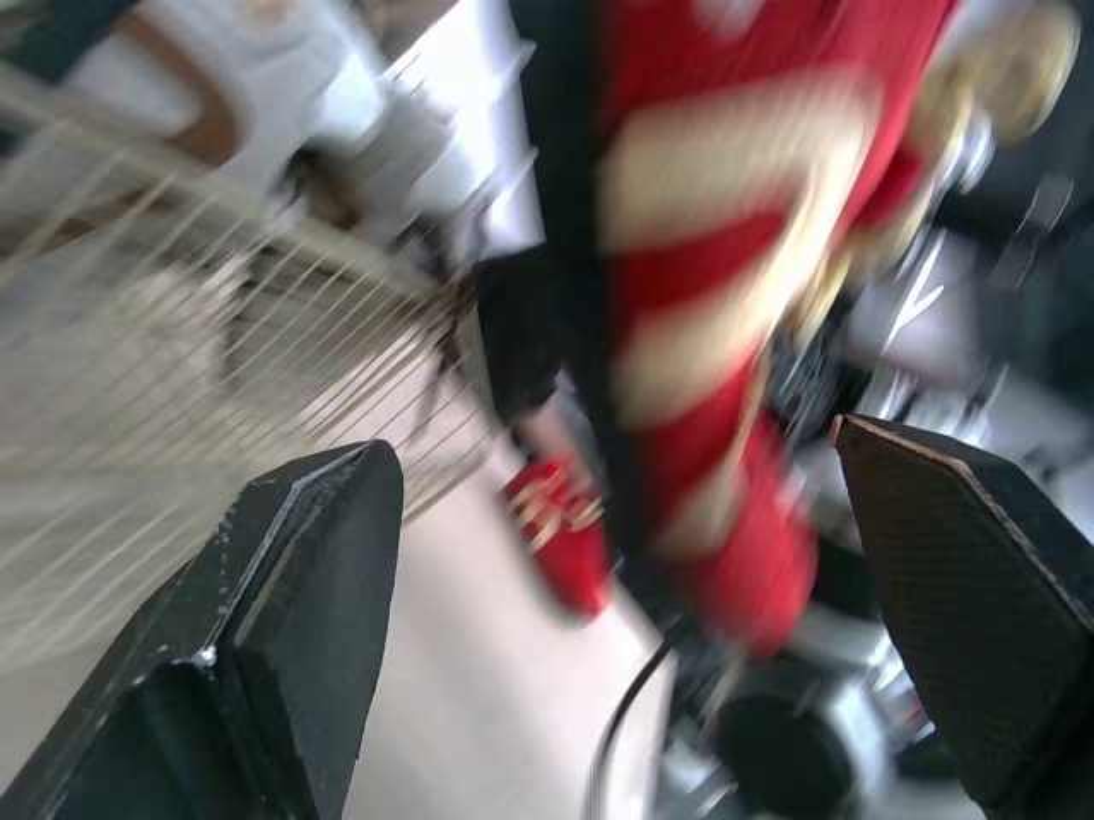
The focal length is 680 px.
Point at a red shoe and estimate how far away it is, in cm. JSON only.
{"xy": [556, 513], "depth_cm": 59.9}
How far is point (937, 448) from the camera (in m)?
0.08
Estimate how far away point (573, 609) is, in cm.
56.2
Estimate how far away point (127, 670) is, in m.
0.06
